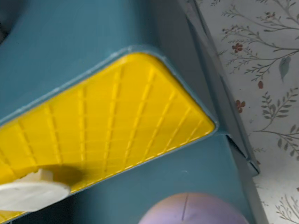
What's the range from the camera to the surface at x=232, y=45?

30.7 cm

What's the distance to the surface at x=245, y=55 from the camera position?

29.1 cm

Which sits further from the lens, the surface at x=30, y=165 or the surface at x=291, y=148?

the surface at x=291, y=148

